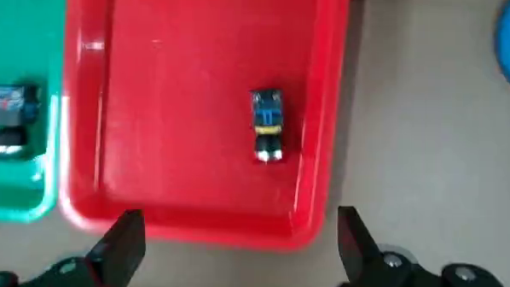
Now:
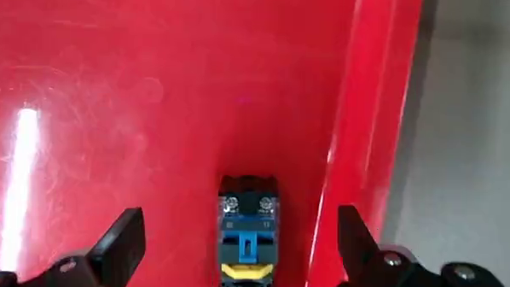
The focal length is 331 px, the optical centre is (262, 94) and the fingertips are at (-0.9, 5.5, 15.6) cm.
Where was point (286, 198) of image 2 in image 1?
[287, 99]
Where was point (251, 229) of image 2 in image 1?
[268, 108]
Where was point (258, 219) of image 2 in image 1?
[272, 103]
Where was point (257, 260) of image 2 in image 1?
[273, 124]
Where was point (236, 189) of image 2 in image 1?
[259, 90]
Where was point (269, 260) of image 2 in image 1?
[279, 123]
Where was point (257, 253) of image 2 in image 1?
[272, 120]
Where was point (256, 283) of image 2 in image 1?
[273, 135]
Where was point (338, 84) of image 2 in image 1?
[310, 34]
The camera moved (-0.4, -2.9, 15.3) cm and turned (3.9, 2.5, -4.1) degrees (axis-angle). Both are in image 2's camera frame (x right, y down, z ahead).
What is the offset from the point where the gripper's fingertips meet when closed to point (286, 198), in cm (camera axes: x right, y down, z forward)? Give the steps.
Match in image 1: (287, 99)
Lens distortion: small
With the camera's turn undone = (287, 99) rotated by (-3.9, -2.5, 4.1) degrees = (271, 123)
Disparity in y = 123 − 198 = -75 px
Pixels from centre = 123 − 94 = 29 px
Depth = (focal length × move down − pixels from centre × move ahead) / disparity = (331 × (-2.9) − 29 × 15.3) / (-75) = (-959.9 − 443.7) / (-75) = -1403.6 / (-75) = 18.7 cm
Right of the camera = (x − centre x) × depth / focal length = (286 − 262) × 18.7 / 331 = 1.4 cm
Down from the camera = (y − centre y) × depth / focal length = (198 − 94) × 18.7 / 331 = 5.9 cm
From the fingertips = (right, down, depth) − fingertips = (1.4, 5.9, 18.7) − (-0.9, 5.5, 15.6) = (2.3, 0.4, 3.1) cm
Between the fingers? no
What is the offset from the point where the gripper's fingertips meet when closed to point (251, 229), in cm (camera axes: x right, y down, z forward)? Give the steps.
Match in image 1: (268, 108)
Lens distortion: small
With the camera's turn undone = (268, 108) rotated by (-3.9, -2.5, 4.1) degrees = (252, 131)
Disparity in y = 131 − 229 = -98 px
Pixels from centre = 131 − 94 = 37 px
Depth = (focal length × move down − pixels from centre × move ahead) / disparity = (331 × (-2.9) − 37 × 15.3) / (-98) = (-959.9 − 566.1) / (-98) = -1526 / (-98) = 15.6 cm
Right of the camera = (x − centre x) × depth / focal length = (251 − 262) × 15.6 / 331 = -0.5 cm
Down from the camera = (y − centre y) × depth / focal length = (229 − 94) × 15.6 / 331 = 6.4 cm
From the fingertips = (right, down, depth) − fingertips = (-0.5, 6.4, 15.6) − (-0.9, 5.5, 15.6) = (0.4, 0.9, 0.0) cm
Between the fingers? yes
